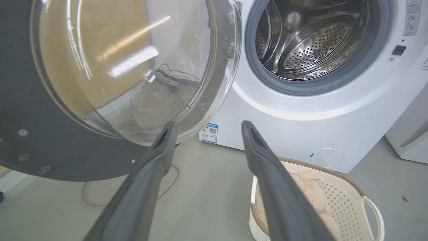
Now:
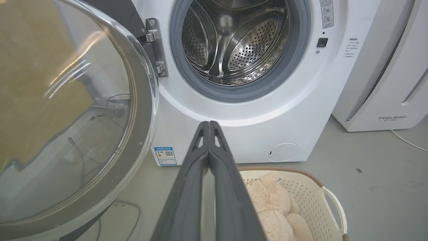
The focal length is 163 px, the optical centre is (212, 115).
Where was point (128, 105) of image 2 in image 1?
[205, 71]
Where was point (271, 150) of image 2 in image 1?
[314, 152]
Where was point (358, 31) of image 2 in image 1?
out of view
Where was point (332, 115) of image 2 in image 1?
[385, 136]
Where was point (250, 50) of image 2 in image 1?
[311, 51]
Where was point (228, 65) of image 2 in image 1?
[285, 63]
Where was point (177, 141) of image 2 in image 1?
[225, 120]
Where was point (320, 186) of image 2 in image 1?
[361, 195]
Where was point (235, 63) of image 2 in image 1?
[292, 62]
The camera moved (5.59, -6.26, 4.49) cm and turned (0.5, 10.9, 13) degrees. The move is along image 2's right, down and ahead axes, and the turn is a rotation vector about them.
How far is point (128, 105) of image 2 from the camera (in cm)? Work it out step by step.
Match in image 1: (205, 71)
Lens distortion: small
With the camera's turn undone = (205, 71) rotated by (-0.5, -10.9, -13) degrees = (164, 77)
Parallax in x = 164 − 128 = 36 px
Pixels from centre = 164 − 212 = -48 px
Depth = (focal length × move right − pixels from centre × move ahead) ÷ parallax = (163 × 5.59 − (-48) × 4.49) ÷ 36 = (911.17 − (-215.52)) ÷ 36 = 1126.69 ÷ 36 = 31.3 cm
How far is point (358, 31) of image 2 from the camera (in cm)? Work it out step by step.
Match in image 1: out of view, so can't triangulate
Depth by eye ≈ 35.4 cm
